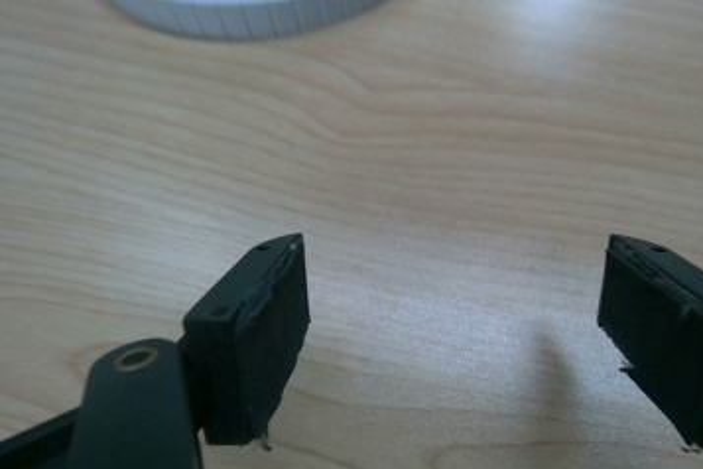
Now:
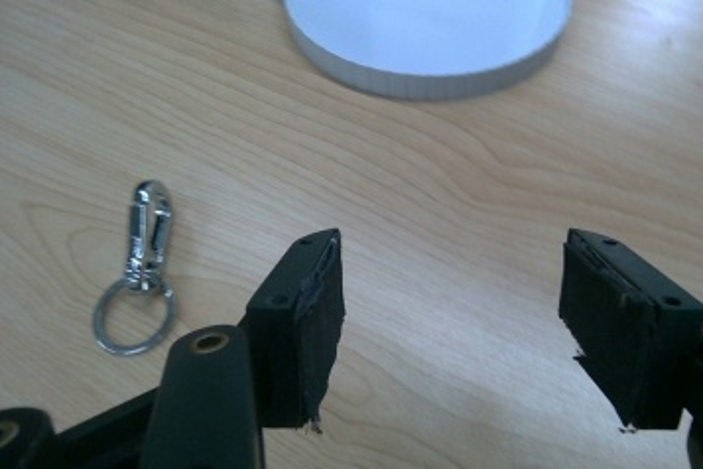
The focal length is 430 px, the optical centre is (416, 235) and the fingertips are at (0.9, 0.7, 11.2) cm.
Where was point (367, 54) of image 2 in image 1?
out of view
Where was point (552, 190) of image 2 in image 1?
[436, 110]
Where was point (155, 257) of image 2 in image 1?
out of view
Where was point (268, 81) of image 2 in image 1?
[71, 43]
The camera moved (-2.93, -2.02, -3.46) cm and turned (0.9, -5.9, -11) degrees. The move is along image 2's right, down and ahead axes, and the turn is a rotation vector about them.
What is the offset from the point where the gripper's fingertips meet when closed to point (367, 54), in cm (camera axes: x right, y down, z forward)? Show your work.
Match in image 1: out of view, so can't triangulate
Estimated depth ≈ 21.9 cm
Right of the camera = (x − centre x) × depth ÷ focal length = (367 − 416) × 21.9 ÷ 430 = -2.5 cm
Down from the camera = (y − centre y) × depth ÷ focal length = (54 − 235) × 21.9 ÷ 430 = -9.2 cm
From the fingertips = (right, down, depth) − fingertips = (-2.5, -9.2, 21.9) − (0.9, 0.7, 11.2) = (-3.4, -9.9, 10.7) cm
Is that point where the fingertips would close? no
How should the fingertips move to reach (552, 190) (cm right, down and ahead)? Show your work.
Match in image 1: (436, 110)
Lens distortion: small
Without the rotation = (436, 110) rotated by (-0.9, 5.9, 11) degrees = (503, 126)
Parallax in y = 126 − 190 = -64 px
Pixels from centre = 126 − 235 = -109 px
Depth = (focal length × move down − pixels from centre × move ahead) ÷ parallax = (430 × (-2.02) − (-109) × (-3.46)) ÷ (-64) = (-868.6 − 377.14) ÷ (-64) = -1245.74 ÷ (-64) = 19.5 cm
Right of the camera = (x − centre x) × depth ÷ focal length = (552 − 416) × 19.5 ÷ 430 = 6.2 cm
Down from the camera = (y − centre y) × depth ÷ focal length = (190 − 235) × 19.5 ÷ 430 = -2.0 cm
From the fingertips = (right, down, depth) − fingertips = (6.2, -2.0, 19.5) − (0.9, 0.7, 11.2) = (5.3, -2.7, 8.3) cm
Is that point where the fingertips would close? no
